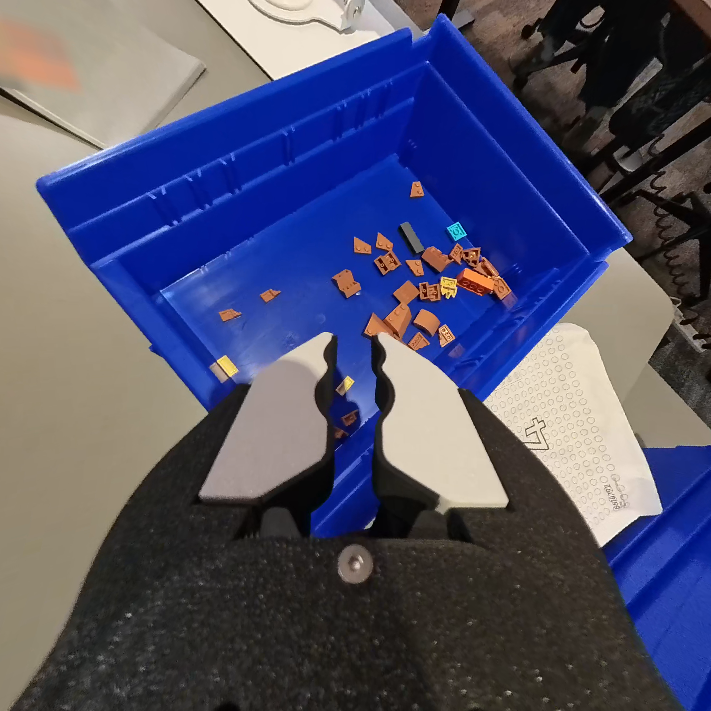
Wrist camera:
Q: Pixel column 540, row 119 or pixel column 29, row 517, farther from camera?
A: pixel column 540, row 119
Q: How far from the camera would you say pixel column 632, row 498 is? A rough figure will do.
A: about 0.26m
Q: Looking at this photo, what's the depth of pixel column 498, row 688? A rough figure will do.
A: about 0.04m
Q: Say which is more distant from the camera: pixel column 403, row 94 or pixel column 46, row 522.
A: pixel column 403, row 94
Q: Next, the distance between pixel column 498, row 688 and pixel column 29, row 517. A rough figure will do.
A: about 0.28m
